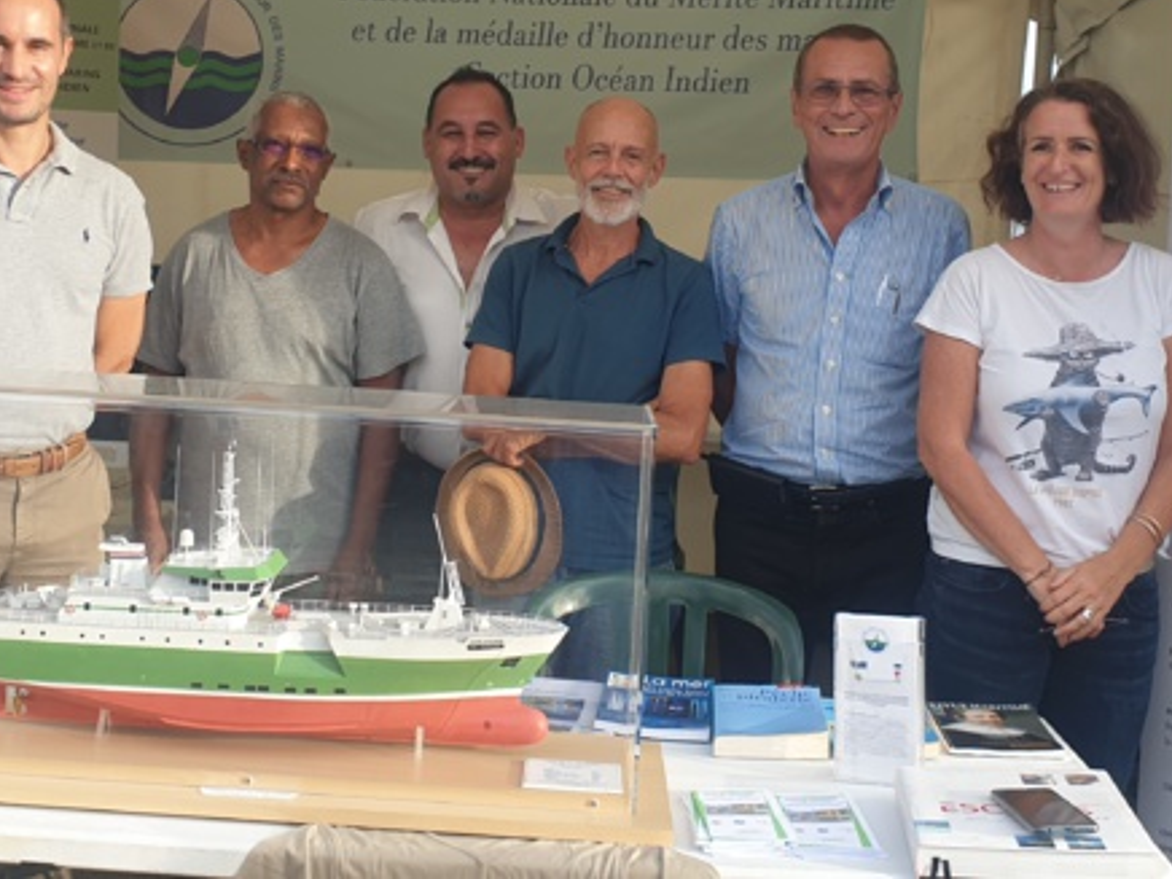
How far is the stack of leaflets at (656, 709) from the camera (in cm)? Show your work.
Endpoints: (597, 705), (711, 711)
Real size ≈ 19.4 cm
Size in the image = sqrt((711 - 597)^2 + (711 - 705)^2) = 114 px
Focal length ≈ 1620 px
Depth = focal length * real size / size in the image = 1620 * 19.4 / 114 = 275.7 cm
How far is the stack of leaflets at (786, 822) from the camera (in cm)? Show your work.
Endpoints: (691, 820), (870, 829)
Real size ≈ 25.7 cm
Size in the image = sqrt((870 - 691)^2 + (829 - 820)^2) = 179 px
Depth = focal length * real size / size in the image = 1620 * 25.7 / 179 = 232.6 cm
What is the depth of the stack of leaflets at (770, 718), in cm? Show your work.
Endpoints: (711, 720), (829, 723)
Real size ≈ 19.3 cm
Size in the image = sqrt((829 - 711)^2 + (723 - 720)^2) = 118 px
Depth = focal length * real size / size in the image = 1620 * 19.3 / 118 = 265.0 cm
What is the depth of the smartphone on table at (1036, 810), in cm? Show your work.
Endpoints: (991, 792), (1094, 827)
Real size ≈ 15.6 cm
Size in the image = sqrt((1094 - 991)^2 + (827 - 792)^2) = 109 px
Depth = focal length * real size / size in the image = 1620 * 15.6 / 109 = 231.9 cm
